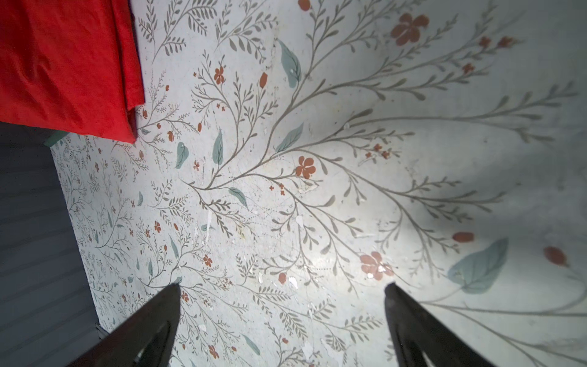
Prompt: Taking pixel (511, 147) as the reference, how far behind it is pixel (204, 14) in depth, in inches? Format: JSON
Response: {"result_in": 3.2}

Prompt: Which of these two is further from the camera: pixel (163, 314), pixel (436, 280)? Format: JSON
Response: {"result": "pixel (436, 280)"}

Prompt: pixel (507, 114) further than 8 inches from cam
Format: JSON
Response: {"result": false}

